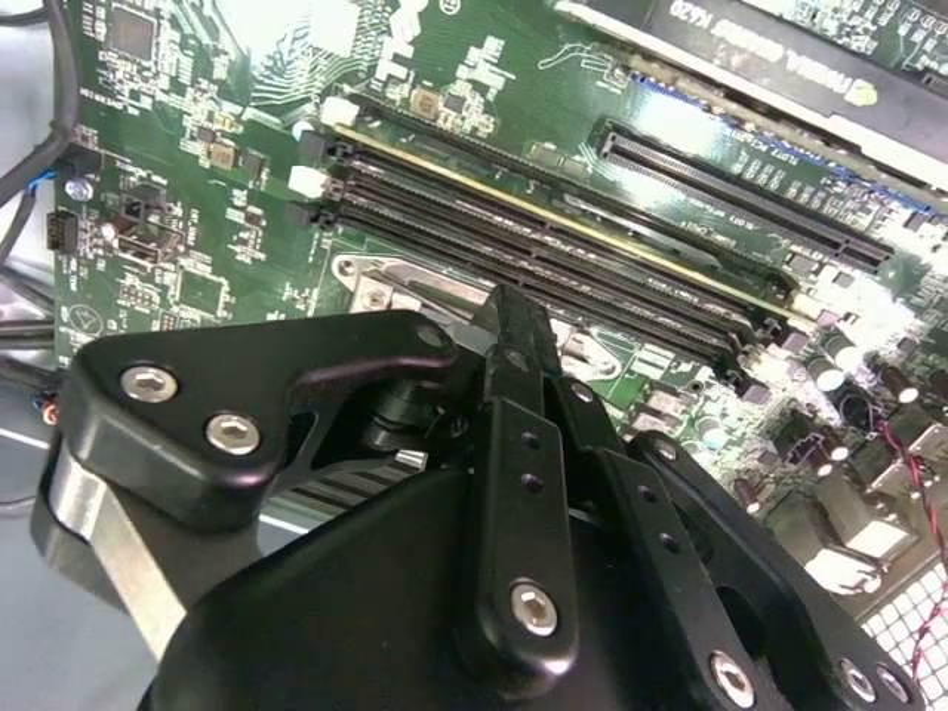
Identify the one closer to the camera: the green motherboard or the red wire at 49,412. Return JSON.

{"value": "green motherboard"}

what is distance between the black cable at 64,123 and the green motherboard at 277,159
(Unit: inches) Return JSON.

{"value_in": 2.3}

